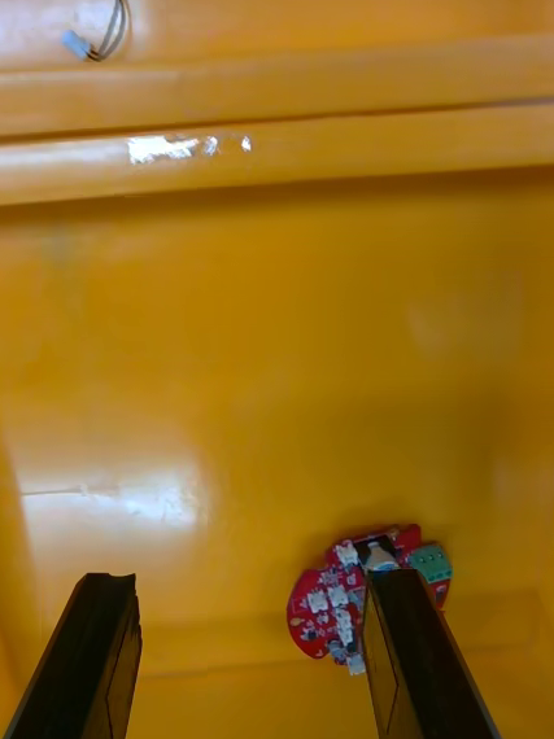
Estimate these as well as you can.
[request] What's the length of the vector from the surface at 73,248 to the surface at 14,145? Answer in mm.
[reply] 76 millimetres.
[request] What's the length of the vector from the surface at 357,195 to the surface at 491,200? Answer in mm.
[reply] 54 millimetres.
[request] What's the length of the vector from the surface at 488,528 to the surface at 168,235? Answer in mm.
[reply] 217 millimetres.
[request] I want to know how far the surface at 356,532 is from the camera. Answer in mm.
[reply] 266 millimetres.
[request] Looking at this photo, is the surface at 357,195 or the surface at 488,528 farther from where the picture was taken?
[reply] The surface at 488,528.
